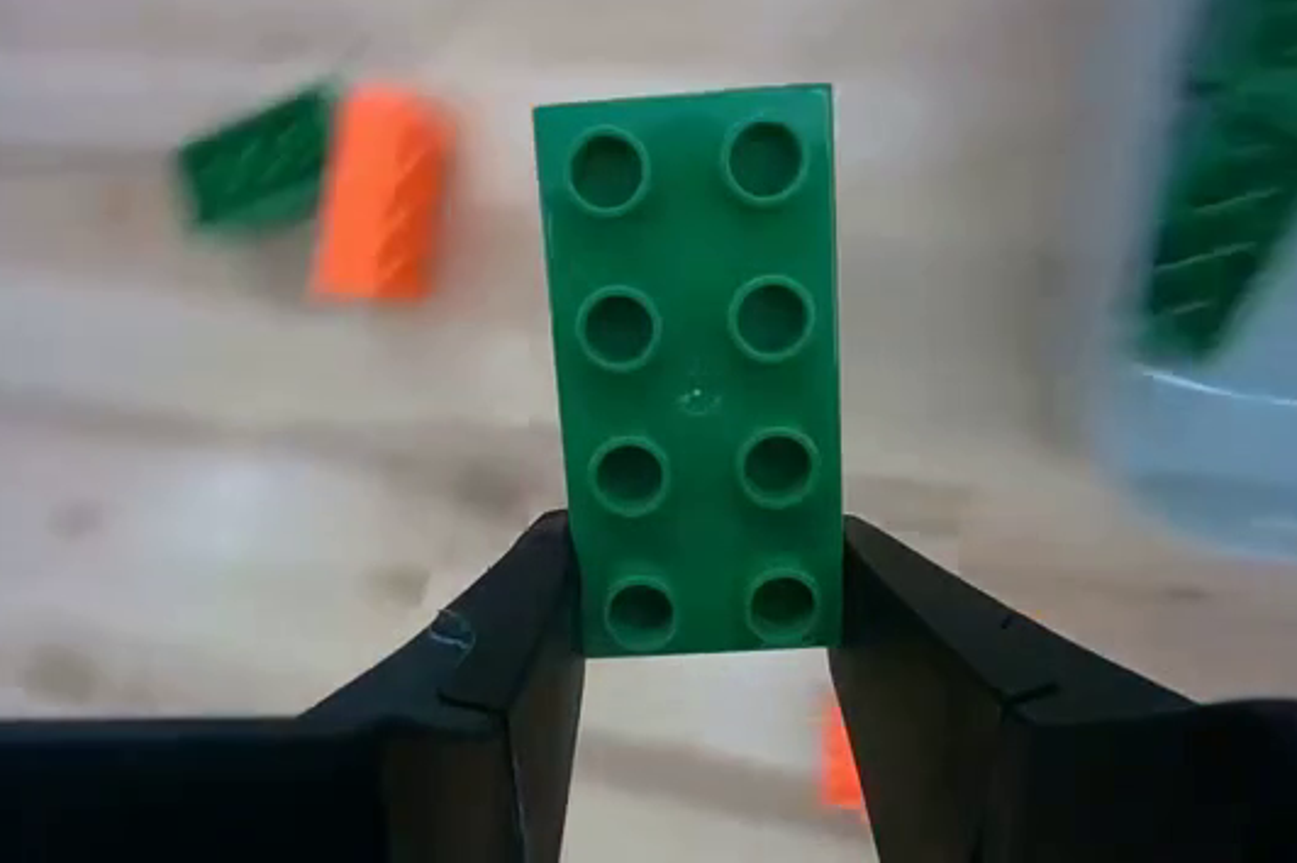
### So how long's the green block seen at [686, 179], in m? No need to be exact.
around 0.06 m

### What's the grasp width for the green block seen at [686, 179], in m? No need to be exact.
Around 0.03 m, I'd say.

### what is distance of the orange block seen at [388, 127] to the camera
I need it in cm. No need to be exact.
The orange block seen at [388, 127] sits about 24 cm away.

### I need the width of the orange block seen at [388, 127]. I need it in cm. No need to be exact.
Around 4 cm across.

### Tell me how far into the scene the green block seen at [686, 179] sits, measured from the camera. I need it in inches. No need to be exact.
It's roughly 3 in from the lens.

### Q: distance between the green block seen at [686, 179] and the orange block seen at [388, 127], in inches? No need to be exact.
Somewhere around 8 in.

